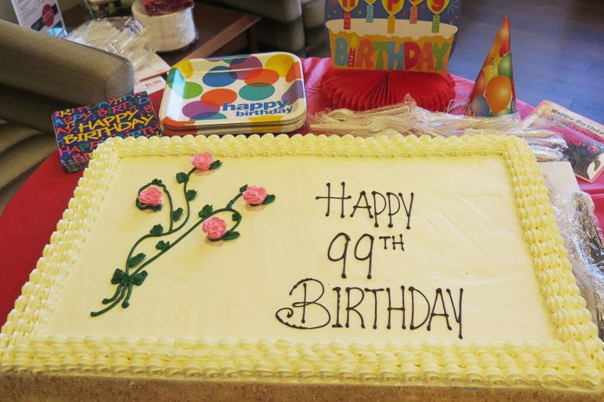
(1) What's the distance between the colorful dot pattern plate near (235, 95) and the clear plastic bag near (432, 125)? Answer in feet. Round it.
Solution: 1
